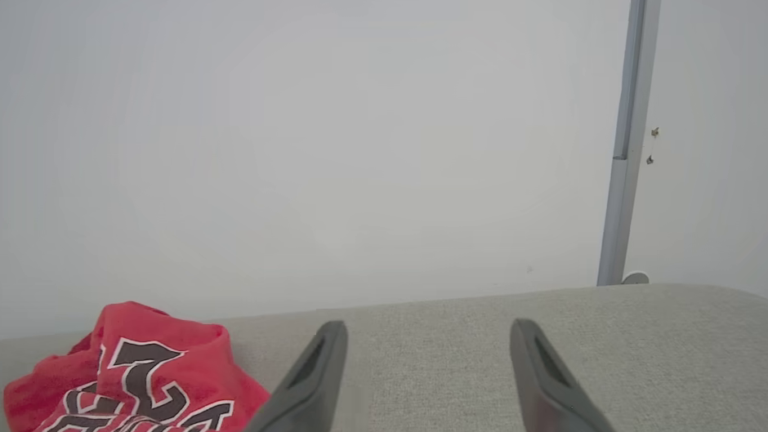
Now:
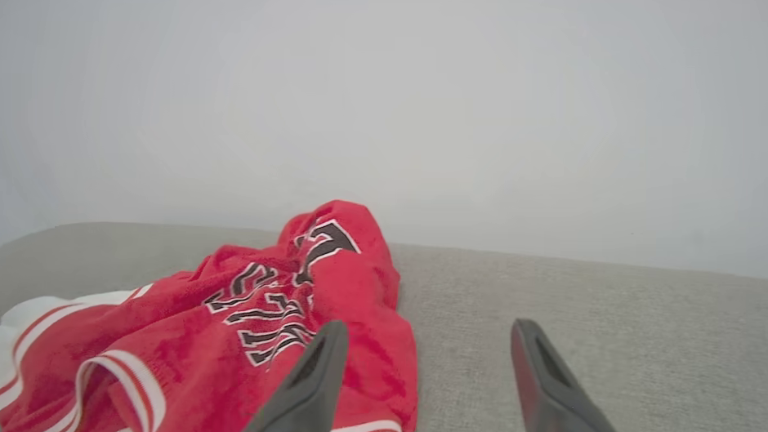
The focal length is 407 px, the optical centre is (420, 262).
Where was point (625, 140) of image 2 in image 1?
[452, 193]
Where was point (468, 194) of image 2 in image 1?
[332, 259]
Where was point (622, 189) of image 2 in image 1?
[462, 233]
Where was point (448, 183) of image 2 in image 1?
[311, 251]
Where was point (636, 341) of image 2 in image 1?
[460, 356]
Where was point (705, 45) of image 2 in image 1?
[491, 112]
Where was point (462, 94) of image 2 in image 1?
[306, 171]
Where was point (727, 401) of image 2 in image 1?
hidden
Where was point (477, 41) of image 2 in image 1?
[310, 126]
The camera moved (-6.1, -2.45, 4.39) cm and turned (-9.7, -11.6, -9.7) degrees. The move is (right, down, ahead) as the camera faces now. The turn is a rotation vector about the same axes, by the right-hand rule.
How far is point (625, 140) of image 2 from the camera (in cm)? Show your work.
Same point in image 1: (452, 193)
Lens distortion: small
Without the rotation = (452, 193) rotated by (9.7, 11.6, 9.7) degrees = (559, 129)
Shift in x = 559 − 625 = -66 px
Pixels from centre = 559 − 420 = 139 px
Depth = (focal length × move right − pixels from centre × move ahead) ÷ shift = (407 × (-6.1) − 139 × 4.39) ÷ (-66) = (-2482.7 − 610.21) ÷ (-66) = -3092.91 ÷ (-66) = 46.9 cm
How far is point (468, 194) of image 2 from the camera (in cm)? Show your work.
Same point in image 1: (332, 259)
Lens distortion: small
Without the rotation = (332, 259) rotated by (9.7, 11.6, 9.7) degrees = (422, 182)
Shift in x = 422 − 468 = -46 px
Pixels from centre = 422 − 420 = 2 px
Depth = (focal length × move right − pixels from centre × move ahead) ÷ shift = (407 × (-6.1) − 2 × 4.39) ÷ (-46) = (-2482.7 − 8.78) ÷ (-46) = -2491.48 ÷ (-46) = 54.2 cm
